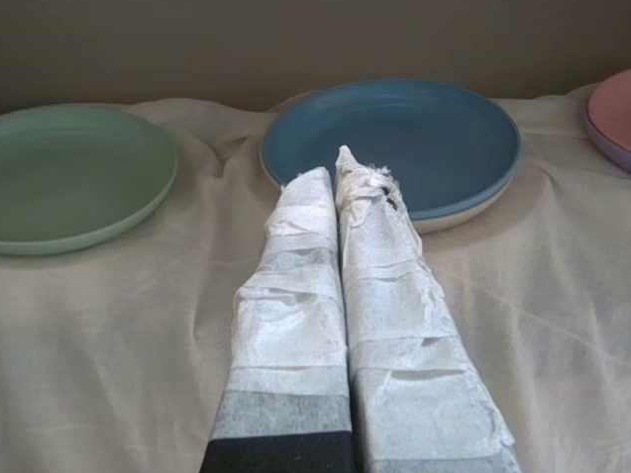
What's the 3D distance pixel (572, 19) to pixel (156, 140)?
about 18.4 in
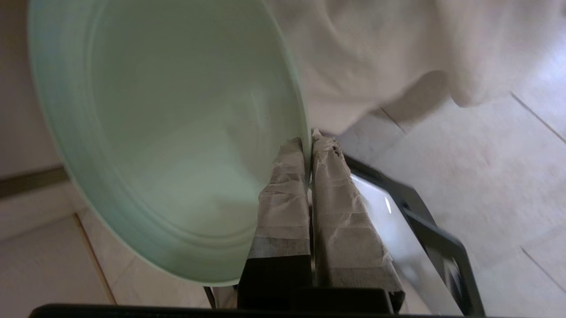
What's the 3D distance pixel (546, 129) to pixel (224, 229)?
about 24.8 in
